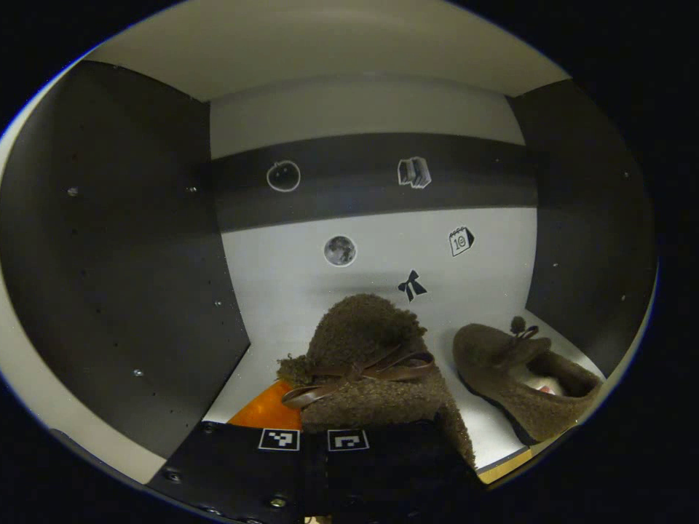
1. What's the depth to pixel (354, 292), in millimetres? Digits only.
302
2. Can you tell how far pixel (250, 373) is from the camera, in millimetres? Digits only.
247
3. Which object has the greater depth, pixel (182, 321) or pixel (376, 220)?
pixel (376, 220)
